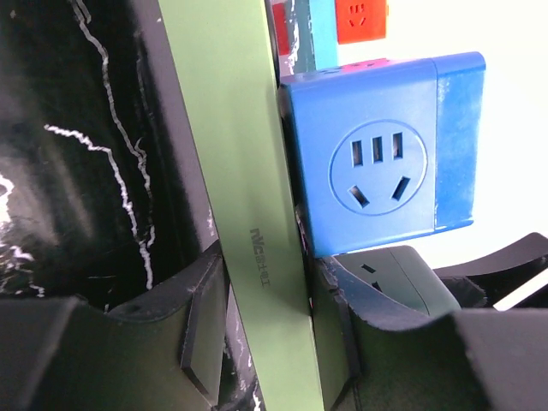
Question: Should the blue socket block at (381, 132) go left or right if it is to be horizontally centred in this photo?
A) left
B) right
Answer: A) left

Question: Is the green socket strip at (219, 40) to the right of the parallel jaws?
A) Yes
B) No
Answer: B) No

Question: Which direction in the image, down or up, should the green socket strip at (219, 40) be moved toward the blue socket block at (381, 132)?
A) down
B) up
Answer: A) down

